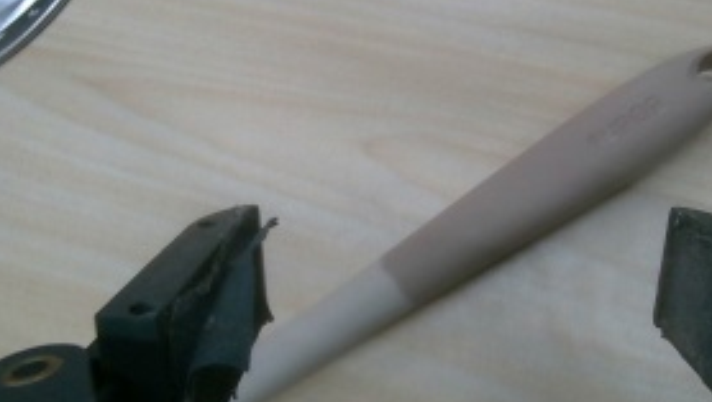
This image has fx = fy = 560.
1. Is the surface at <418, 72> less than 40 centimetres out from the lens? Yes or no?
Yes
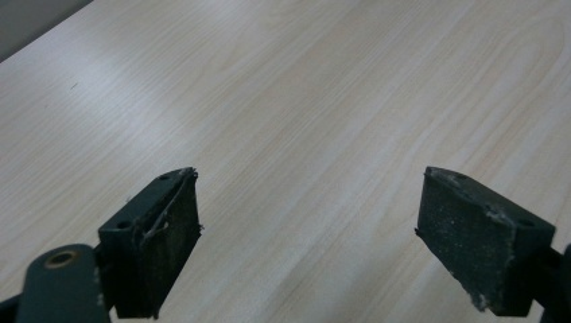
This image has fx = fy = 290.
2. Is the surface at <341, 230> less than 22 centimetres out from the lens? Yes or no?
Yes
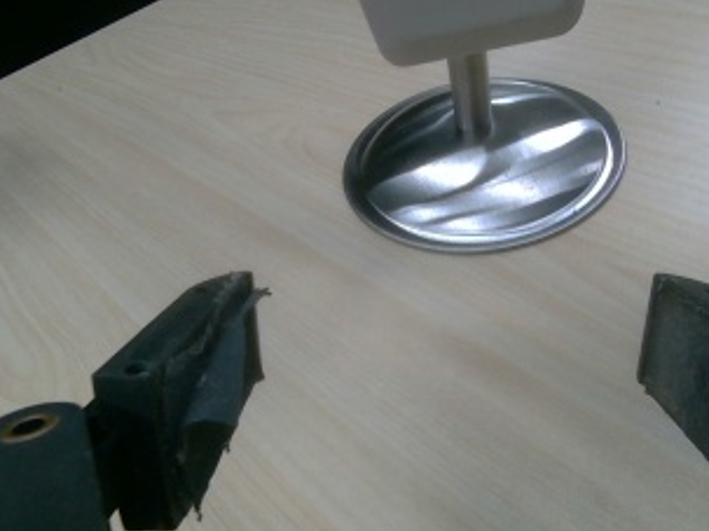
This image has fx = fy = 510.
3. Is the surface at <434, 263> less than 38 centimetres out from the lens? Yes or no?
Yes
